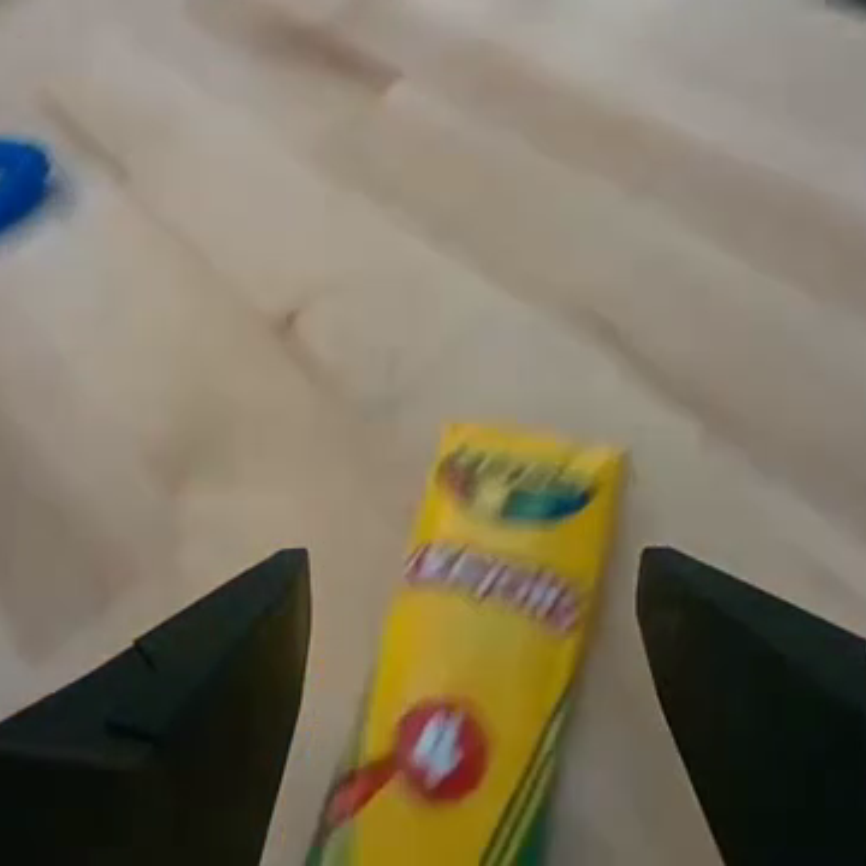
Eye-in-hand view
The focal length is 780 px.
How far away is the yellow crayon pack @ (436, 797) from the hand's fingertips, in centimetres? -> 3.4 cm
